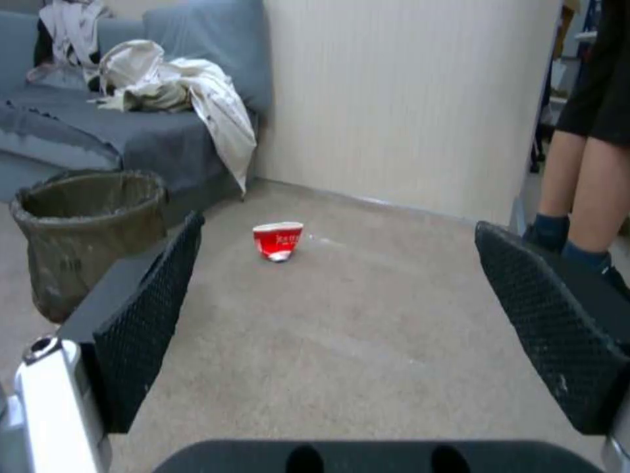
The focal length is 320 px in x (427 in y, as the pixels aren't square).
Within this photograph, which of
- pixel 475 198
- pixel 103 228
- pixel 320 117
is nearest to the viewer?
pixel 103 228

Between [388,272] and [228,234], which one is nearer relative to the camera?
[388,272]

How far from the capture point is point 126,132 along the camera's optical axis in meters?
0.928

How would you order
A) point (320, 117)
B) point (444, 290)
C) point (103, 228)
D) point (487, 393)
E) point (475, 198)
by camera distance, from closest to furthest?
1. point (103, 228)
2. point (487, 393)
3. point (444, 290)
4. point (475, 198)
5. point (320, 117)

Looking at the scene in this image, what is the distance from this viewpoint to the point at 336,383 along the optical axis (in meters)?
0.626

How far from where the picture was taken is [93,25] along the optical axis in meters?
1.595

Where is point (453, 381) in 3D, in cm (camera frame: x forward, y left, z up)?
(64.2, -27.7, -21.9)

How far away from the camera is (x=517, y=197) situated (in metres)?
1.275

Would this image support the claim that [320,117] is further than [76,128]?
Yes

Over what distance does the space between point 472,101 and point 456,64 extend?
0.125 metres

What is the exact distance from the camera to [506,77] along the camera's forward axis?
1194mm

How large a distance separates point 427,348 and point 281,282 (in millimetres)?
405

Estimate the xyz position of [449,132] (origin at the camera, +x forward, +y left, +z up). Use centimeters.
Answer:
(130.6, -54.6, 31.8)

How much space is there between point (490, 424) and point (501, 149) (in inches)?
37.62

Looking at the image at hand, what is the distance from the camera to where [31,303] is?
0.767m

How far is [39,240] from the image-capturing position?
507 mm

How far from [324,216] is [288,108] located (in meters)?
0.468

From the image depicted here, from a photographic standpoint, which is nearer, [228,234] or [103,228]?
[103,228]

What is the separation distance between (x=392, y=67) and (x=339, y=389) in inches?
41.52

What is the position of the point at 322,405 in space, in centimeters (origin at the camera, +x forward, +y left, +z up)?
(58.4, -1.4, -23.1)

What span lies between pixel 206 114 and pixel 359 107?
635mm

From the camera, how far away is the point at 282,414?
1.853 ft

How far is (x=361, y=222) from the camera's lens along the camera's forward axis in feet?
4.203
